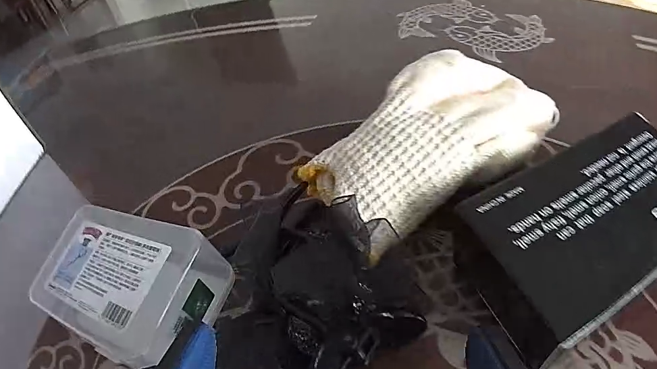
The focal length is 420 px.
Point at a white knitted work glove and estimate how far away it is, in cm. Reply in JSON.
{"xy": [443, 146], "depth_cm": 14.5}
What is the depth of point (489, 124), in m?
0.146
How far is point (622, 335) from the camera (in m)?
0.120
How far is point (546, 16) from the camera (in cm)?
25.3
